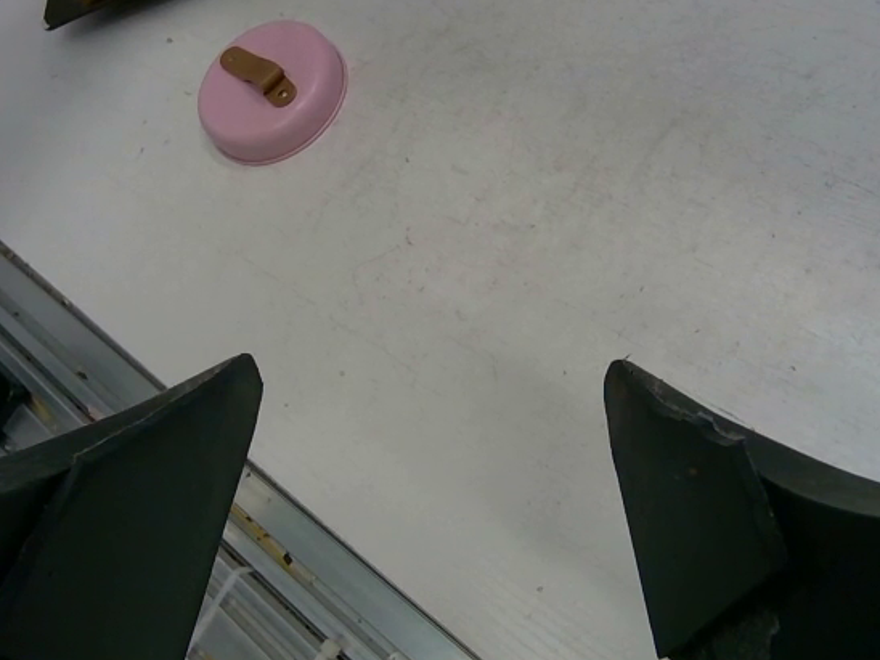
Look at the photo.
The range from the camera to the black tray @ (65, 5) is 21.0 in.
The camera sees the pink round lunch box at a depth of 16.4 in.
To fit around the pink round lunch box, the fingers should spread 4.1 in.
